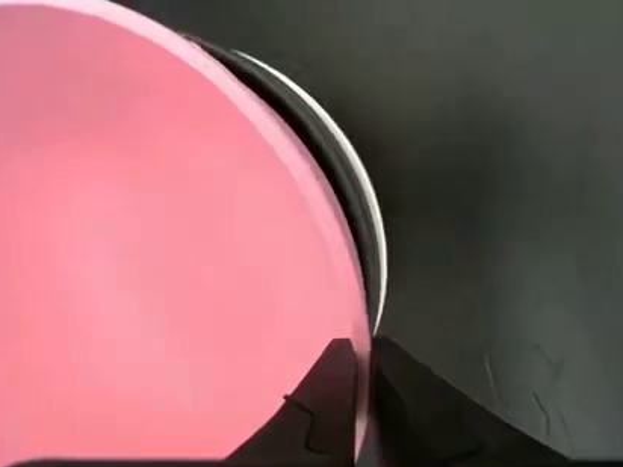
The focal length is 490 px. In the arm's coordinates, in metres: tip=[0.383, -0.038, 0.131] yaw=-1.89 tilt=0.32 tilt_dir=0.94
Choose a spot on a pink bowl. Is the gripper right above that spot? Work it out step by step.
Pink bowl: at (92, 262)
Spot straight below the gripper: (419, 248)
Gap right in the image ~ -0.101 m
Gap up in the image ~ 0.008 m (as if seen from straight overhead; perspective puts the point's pixel below the landing spot)
Image right, in the arm's axes = (cos(yaw), sin(yaw)) = (cos(-1.89), sin(-1.89)) = (-0.314, -0.949)
Image up, in the arm's axes = (-sin(yaw), cos(yaw)) = (0.949, -0.314)
Move = gap right * image right + gap up * image up = -0.101 * (-0.314, -0.949) + 0.008 * (0.949, -0.314) = (0.039, 0.093) m
Goal = tip + move = (0.383, -0.038) + (0.039, 0.093) = (0.422, 0.055) m
Length of the move = sqrt(0.039**2 + 0.093**2) = 0.101 m
Lined up (within 0.02 m)? 0.101 >= 0.02, so no
